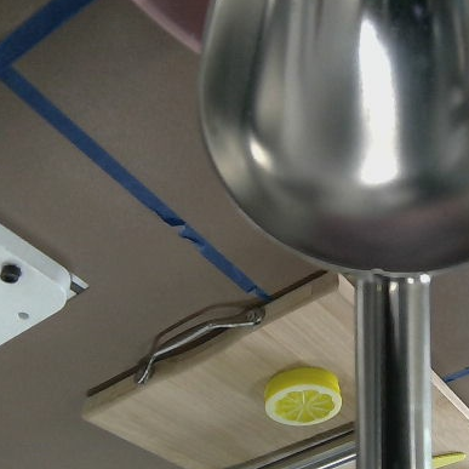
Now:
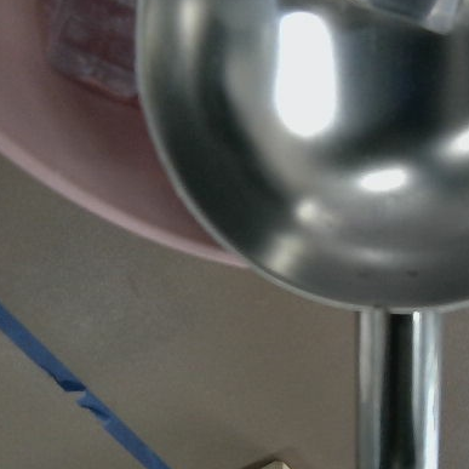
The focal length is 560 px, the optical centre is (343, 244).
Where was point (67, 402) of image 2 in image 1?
[171, 235]
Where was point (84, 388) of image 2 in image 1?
[183, 223]
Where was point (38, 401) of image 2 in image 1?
[148, 235]
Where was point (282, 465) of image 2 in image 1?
[337, 273]
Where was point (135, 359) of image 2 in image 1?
[222, 198]
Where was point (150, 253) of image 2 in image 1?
hidden
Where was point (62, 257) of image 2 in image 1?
[162, 120]
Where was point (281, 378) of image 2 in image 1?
hidden
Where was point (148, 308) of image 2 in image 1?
hidden
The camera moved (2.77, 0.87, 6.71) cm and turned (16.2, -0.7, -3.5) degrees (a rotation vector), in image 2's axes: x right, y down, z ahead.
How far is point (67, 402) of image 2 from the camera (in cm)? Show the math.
In image 1: (171, 235)
Lens distortion: small
With the camera's turn undone = (171, 235) rotated by (-16.2, 0.7, 3.5) degrees = (169, 386)
Disparity in x = 169 - 67 = 102 px
Pixels from centre = 169 - 343 = -174 px
Depth = (focal length × move right - pixels from centre × move ahead) / disparity = (560 × 2.77 - (-174) × 6.71) / 102 = (1551.2 - (-1167.54)) / 102 = 2718.74 / 102 = 26.7 cm
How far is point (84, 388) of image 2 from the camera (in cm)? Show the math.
In image 1: (183, 223)
Lens distortion: small
With the camera's turn undone = (183, 223) rotated by (-16.2, 0.7, 3.5) degrees = (183, 374)
Disparity in x = 183 - 84 = 99 px
Pixels from centre = 183 - 343 = -160 px
Depth = (focal length × move right - pixels from centre × move ahead) / disparity = (560 × 2.77 - (-160) × 6.71) / 99 = (1551.2 - (-1073.6)) / 99 = 2624.8 / 99 = 26.5 cm
